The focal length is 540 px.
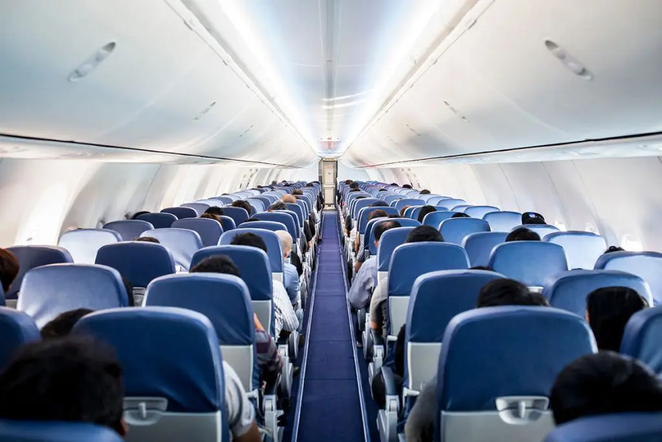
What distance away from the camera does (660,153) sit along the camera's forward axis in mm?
4246

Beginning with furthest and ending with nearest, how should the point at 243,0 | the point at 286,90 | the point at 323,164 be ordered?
the point at 323,164 → the point at 286,90 → the point at 243,0

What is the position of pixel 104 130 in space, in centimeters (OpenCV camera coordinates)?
(-199, -79, 477)

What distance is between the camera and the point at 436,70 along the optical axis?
18.0ft

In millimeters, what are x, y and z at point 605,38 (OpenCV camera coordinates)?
(1413, -939, 2801)

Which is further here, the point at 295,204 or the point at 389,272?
the point at 295,204

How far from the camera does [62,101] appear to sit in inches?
143

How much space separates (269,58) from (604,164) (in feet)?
15.0

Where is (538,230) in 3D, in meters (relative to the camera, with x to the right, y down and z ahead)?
(2.33, 0.11, 6.11)

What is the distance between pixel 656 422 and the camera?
1043 mm

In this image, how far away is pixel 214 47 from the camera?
456cm

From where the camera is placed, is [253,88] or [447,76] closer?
[447,76]

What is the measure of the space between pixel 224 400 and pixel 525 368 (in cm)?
118

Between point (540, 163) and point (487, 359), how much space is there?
26.4 ft

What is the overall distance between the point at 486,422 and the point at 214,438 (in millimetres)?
1072

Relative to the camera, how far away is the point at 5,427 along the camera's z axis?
1.11 m

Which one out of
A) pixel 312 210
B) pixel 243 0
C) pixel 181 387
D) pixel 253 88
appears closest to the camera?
pixel 181 387

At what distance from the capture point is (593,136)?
14.7 feet

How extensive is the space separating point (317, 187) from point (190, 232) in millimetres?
22001

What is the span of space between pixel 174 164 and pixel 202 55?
25.0 feet

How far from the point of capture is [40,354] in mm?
1320

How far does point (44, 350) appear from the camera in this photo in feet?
4.41

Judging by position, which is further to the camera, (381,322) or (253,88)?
(253,88)
